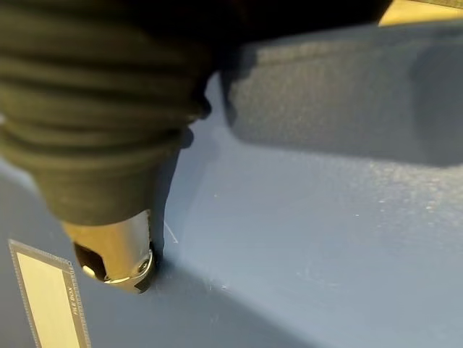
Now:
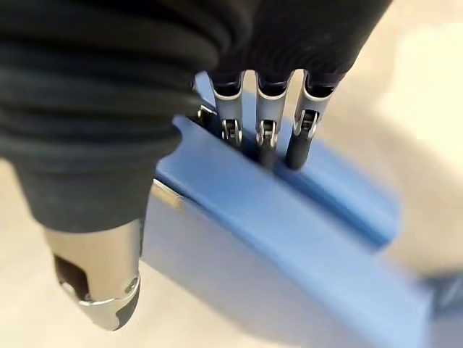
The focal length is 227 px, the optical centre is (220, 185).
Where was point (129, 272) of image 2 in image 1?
on the gripper
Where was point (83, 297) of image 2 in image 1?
on the gripper
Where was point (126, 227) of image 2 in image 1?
on the gripper
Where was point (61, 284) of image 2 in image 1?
on the gripper
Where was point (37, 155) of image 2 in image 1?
on the gripper
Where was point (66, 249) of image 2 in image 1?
on the gripper
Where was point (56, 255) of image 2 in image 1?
on the gripper
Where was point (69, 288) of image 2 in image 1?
on the gripper
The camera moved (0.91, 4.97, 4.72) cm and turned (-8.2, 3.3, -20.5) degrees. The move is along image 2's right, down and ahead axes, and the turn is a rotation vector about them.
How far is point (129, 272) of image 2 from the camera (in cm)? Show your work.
In image 1: it moves with the camera, so can't triangulate
Depth by eye ≈ 7.5 cm
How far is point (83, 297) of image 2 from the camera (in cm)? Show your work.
In image 1: it moves with the camera, so can't triangulate
Depth by eye ≈ 7.4 cm
